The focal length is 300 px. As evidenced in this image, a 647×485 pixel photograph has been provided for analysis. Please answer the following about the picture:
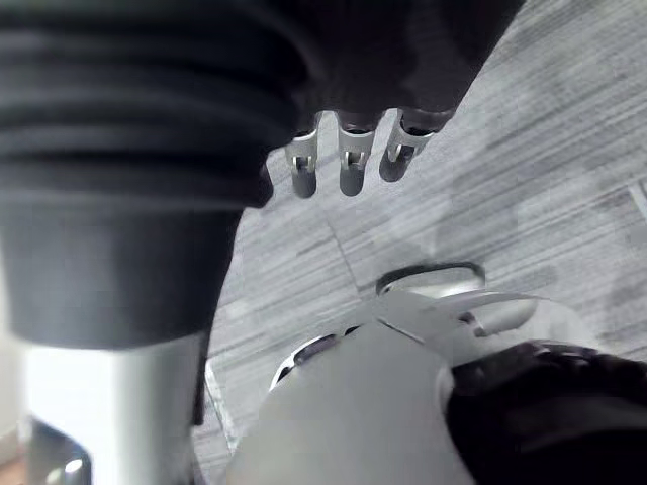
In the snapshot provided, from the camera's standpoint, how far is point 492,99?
0.491 meters

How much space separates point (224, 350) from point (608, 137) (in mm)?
836

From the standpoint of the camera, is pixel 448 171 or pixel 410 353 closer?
pixel 410 353

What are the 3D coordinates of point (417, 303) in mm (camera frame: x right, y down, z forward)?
(67, 33, 205)

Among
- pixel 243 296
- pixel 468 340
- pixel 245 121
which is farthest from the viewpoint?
pixel 243 296

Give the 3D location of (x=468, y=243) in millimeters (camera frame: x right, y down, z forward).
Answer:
(256, -19, 516)

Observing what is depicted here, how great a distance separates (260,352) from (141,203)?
2.358ft

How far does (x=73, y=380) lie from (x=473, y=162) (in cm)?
57.1

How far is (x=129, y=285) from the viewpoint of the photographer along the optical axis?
0.052 meters

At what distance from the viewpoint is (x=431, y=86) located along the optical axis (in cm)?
8.8

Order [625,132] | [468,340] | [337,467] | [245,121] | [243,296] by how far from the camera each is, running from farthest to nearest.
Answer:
[243,296], [625,132], [468,340], [337,467], [245,121]

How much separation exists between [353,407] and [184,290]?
4.9cm

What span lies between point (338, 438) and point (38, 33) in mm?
97

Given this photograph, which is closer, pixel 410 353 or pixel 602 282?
pixel 410 353

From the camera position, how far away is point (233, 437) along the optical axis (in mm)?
773

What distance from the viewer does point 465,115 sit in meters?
0.508

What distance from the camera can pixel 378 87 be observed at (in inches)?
3.32

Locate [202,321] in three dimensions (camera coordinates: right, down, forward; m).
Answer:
(-0.024, 0.014, 0.064)

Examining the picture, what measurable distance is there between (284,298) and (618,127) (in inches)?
24.58

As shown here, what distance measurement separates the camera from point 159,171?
47 millimetres

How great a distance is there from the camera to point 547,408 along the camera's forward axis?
0.222 feet

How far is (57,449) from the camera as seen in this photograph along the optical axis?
6.1 cm
